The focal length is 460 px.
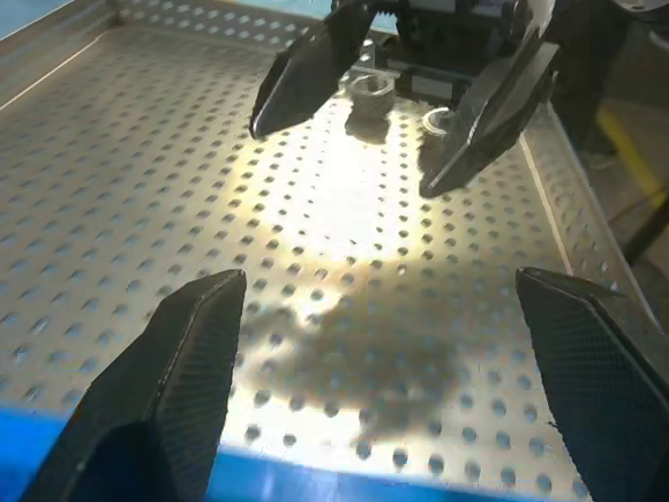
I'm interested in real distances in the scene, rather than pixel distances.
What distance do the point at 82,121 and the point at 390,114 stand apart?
240mm

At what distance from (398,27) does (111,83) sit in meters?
0.284

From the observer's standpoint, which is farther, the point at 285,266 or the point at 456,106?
the point at 285,266

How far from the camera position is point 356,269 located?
0.835 ft

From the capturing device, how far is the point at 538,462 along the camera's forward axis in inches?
7.41

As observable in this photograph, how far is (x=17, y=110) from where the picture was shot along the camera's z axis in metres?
0.330

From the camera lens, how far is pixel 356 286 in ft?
0.805

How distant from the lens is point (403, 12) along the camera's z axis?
0.586 ft

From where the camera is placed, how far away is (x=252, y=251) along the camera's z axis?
25.6cm

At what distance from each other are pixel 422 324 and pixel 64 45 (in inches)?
15.46

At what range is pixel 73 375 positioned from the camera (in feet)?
0.632

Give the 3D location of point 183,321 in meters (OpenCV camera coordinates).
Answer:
(-0.025, 0.012, 0.075)

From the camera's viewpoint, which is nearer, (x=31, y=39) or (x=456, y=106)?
(x=456, y=106)

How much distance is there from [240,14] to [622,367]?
47.3 centimetres

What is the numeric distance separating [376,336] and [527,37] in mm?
143

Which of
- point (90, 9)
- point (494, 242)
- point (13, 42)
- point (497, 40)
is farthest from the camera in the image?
point (90, 9)

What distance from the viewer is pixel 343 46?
0.188 metres

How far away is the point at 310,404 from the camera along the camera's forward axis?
195 mm

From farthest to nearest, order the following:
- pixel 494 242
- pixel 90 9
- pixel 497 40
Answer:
1. pixel 90 9
2. pixel 494 242
3. pixel 497 40

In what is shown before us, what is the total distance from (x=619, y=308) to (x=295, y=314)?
0.168m

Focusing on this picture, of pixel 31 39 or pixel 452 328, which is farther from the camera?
pixel 31 39

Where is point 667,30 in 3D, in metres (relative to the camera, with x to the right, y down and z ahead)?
(0.184, -0.122, 0.245)

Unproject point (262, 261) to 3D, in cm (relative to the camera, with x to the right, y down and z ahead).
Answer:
(-4.0, 0.6, 25.2)
